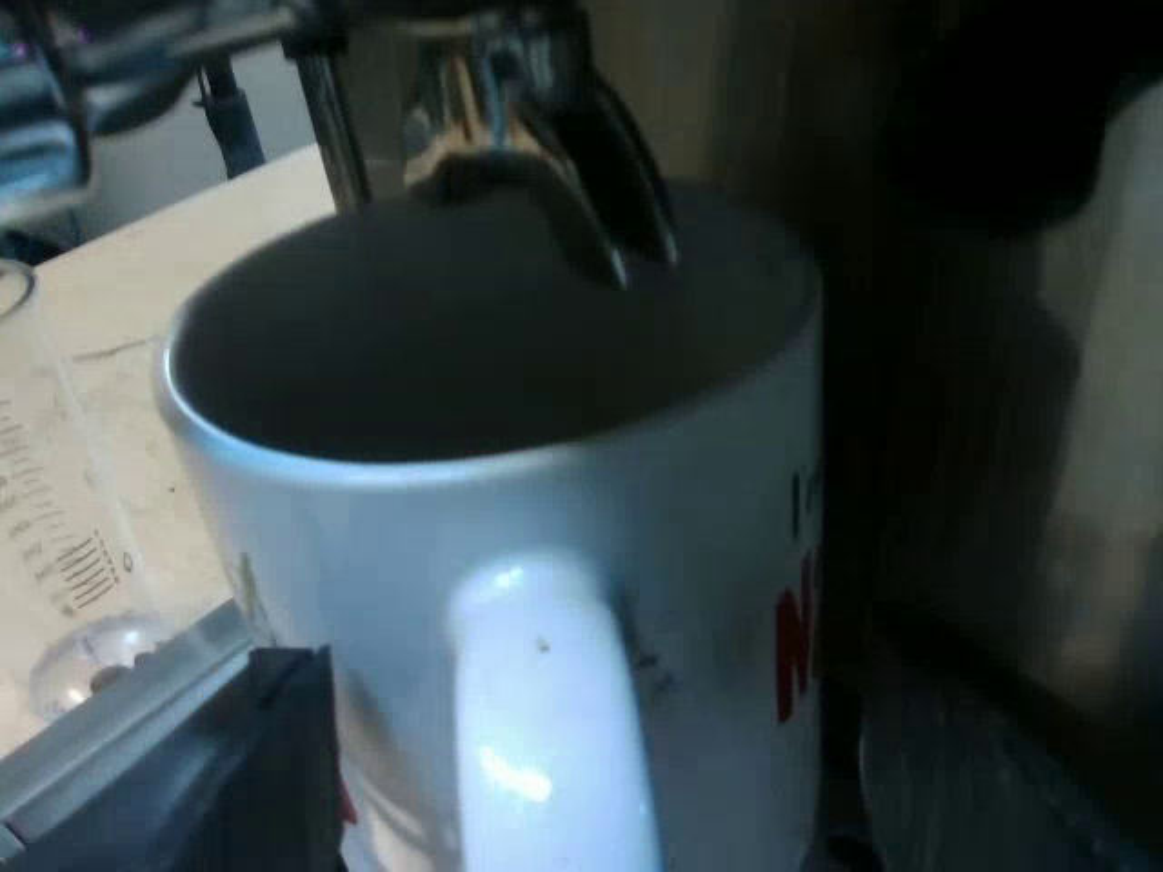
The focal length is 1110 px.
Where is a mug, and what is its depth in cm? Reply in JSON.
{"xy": [364, 545], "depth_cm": 11.2}
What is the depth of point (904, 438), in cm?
15.8
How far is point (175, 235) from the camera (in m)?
0.558
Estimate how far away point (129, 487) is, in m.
0.372
